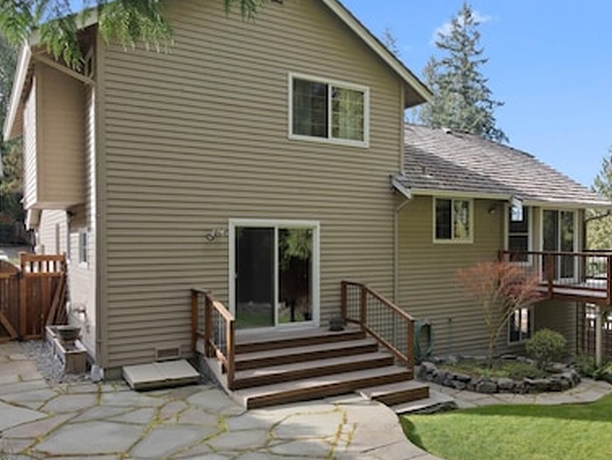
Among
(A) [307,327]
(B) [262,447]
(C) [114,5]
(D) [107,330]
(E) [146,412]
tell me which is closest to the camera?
(C) [114,5]

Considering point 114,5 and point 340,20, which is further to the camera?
point 340,20

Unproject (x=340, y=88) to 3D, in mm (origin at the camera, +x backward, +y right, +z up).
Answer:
(-10807, 710, 2820)

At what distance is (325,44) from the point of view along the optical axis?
10.6m

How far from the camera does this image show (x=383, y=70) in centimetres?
1121

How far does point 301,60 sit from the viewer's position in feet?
33.9

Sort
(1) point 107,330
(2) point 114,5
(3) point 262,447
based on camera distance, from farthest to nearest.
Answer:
1. (1) point 107,330
2. (3) point 262,447
3. (2) point 114,5

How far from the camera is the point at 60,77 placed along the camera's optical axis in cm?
962

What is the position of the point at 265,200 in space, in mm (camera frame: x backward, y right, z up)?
(-9887, -699, 523)

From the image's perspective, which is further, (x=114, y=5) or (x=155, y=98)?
(x=155, y=98)

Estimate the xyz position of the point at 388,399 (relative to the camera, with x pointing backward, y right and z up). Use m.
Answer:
(-8.03, 1.27, -2.57)

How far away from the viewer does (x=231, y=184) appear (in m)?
9.62

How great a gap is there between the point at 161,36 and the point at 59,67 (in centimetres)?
482

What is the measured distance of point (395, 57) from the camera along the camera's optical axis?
432 inches

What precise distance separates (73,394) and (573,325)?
11952mm

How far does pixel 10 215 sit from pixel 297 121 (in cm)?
3526

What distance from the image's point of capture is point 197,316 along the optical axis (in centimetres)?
915

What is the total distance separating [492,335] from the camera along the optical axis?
423 inches

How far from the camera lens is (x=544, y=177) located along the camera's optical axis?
14091 millimetres

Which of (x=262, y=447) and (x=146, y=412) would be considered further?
(x=146, y=412)

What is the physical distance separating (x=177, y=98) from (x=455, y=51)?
3558 cm

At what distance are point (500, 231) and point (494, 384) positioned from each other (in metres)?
4.91

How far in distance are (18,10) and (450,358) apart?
9584 mm
